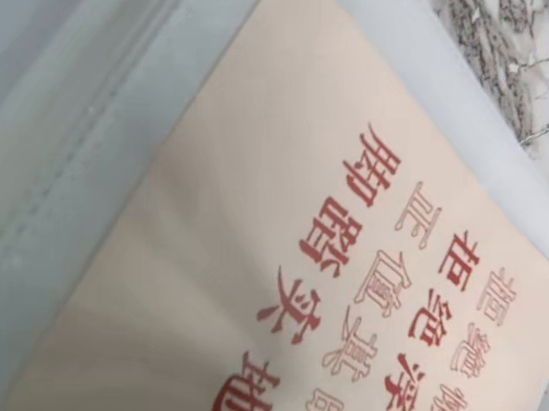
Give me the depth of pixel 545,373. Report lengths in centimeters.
15.8cm
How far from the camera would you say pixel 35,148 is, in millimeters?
88mm
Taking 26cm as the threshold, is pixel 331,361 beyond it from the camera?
no
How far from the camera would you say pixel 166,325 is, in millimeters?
94mm
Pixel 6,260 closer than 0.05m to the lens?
no
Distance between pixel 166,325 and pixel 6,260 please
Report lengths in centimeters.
2.9cm
